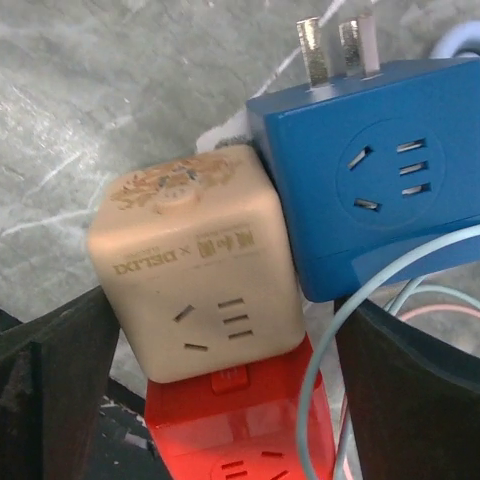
Operator: Does the red cube socket lie closer than 7 centimeters to the tips of the claw?
Robot: yep
Operator: How far left or right of the fingertips is the beige cube plug (cm)? Reply in plain English.
Robot: The sideways correction needed to align the end effector with the beige cube plug is 0.8 centimeters to the left.
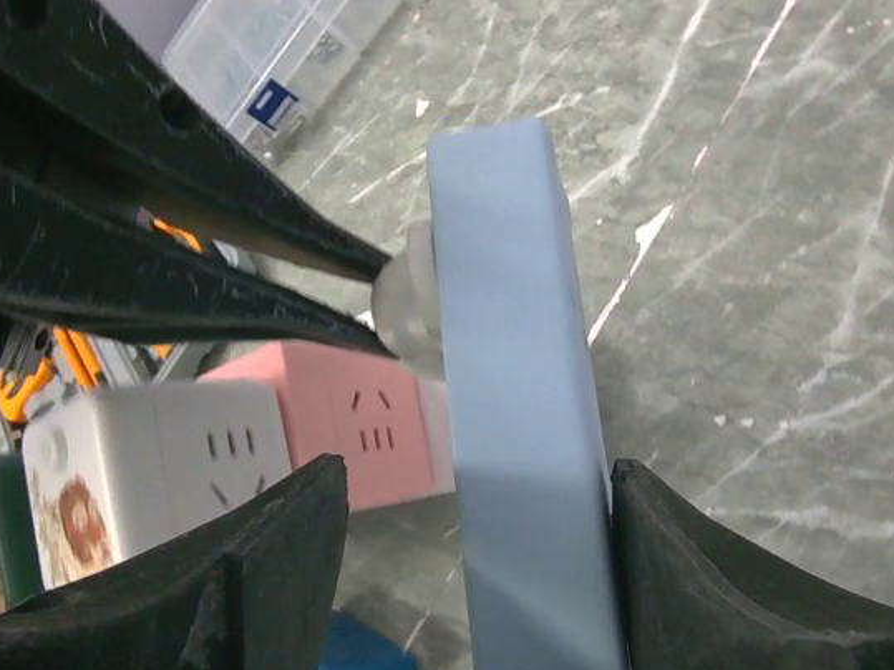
Operator: Does the pink cube lie closer than 6.8 centimeters to the tips of the claw?
Robot: nope
Operator: How far left or right of the fingertips is the long white socket strip (cm)? Reply in plain English.
Robot: The sideways correction needed to align the end effector with the long white socket strip is 1.0 centimeters to the right.
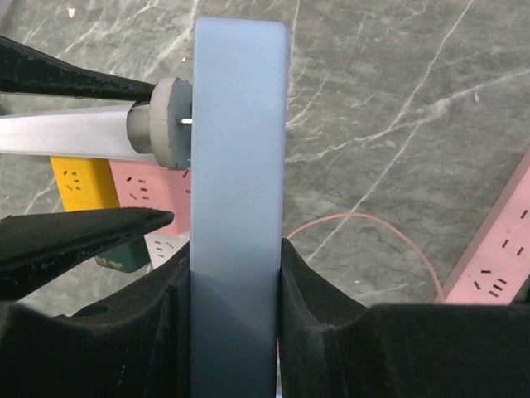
Operator: Does the long white socket strip at (241,47) lie closer than 5 centimeters to the tips of the claw?
Robot: nope
